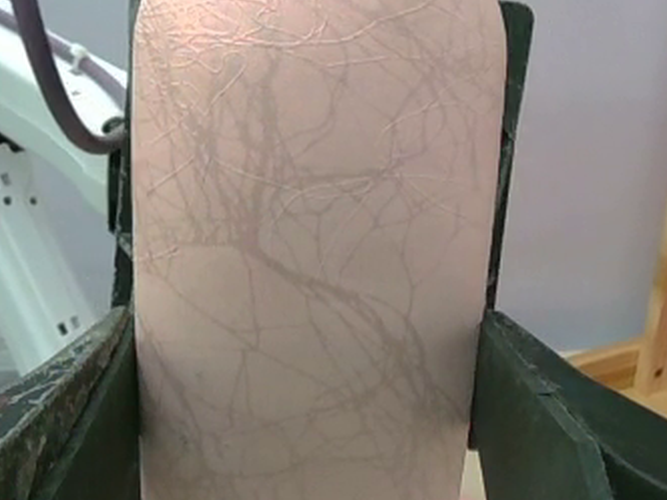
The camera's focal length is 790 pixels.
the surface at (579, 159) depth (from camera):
0.81 m.
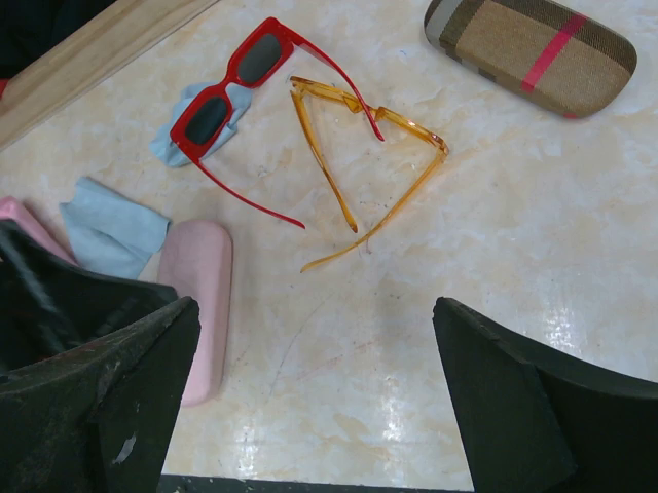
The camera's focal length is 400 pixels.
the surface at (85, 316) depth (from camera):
0.22 m.
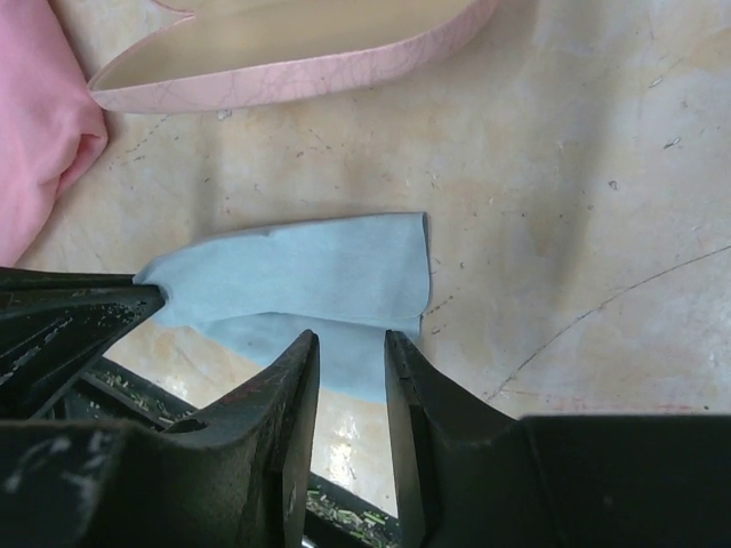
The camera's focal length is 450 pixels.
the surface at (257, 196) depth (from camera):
0.20 m.
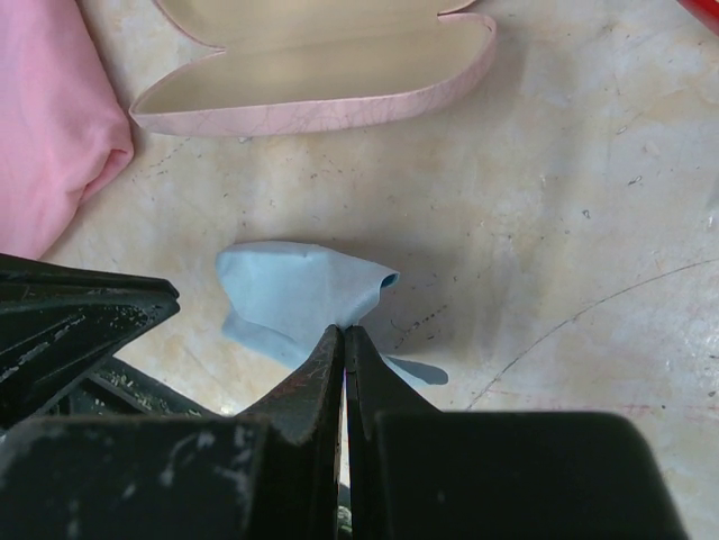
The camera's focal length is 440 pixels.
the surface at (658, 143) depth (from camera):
0.14 m.
